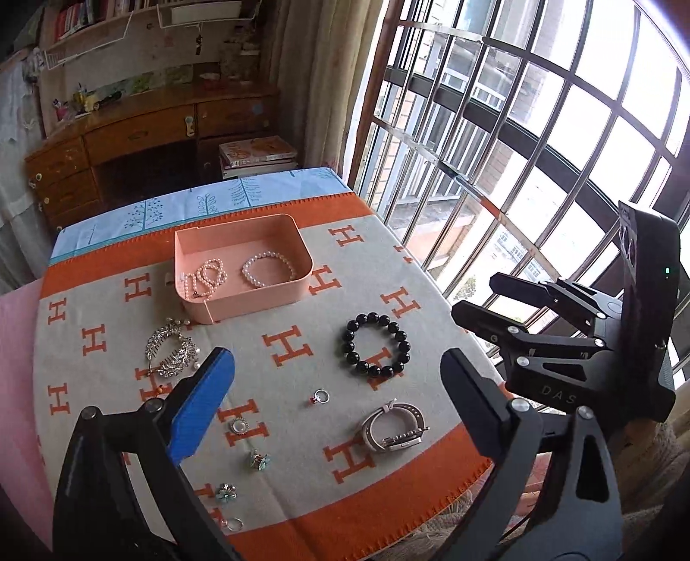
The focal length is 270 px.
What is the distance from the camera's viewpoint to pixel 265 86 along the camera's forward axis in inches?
37.61

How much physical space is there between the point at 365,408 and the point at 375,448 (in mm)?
50

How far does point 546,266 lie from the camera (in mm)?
465

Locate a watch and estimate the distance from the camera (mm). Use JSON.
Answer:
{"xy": [395, 427], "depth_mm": 261}

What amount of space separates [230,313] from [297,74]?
0.939 m

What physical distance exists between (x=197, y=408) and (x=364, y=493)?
0.785 feet

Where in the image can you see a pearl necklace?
(205, 278)

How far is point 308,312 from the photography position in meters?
0.344

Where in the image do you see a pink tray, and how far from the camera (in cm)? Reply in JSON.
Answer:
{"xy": [259, 297], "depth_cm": 30.8}

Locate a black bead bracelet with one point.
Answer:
[375, 344]

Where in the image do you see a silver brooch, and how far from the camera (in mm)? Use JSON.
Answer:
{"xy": [170, 349], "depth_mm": 266}

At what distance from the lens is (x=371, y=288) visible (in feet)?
1.278

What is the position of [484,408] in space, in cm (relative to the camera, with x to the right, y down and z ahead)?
(4.7, 4.4, 6.8)

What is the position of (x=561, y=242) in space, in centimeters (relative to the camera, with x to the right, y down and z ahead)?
(50.0, -6.4, 43.5)

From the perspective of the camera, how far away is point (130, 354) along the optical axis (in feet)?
0.802

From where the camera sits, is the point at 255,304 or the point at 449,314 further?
the point at 449,314

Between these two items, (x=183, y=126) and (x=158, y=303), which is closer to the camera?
(x=158, y=303)

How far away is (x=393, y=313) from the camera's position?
36.8 centimetres

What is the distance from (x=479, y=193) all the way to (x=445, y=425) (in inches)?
21.52

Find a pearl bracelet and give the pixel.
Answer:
(268, 269)

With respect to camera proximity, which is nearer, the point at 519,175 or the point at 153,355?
the point at 153,355

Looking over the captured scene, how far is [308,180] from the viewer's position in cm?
55.9

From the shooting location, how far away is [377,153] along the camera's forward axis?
1.027m
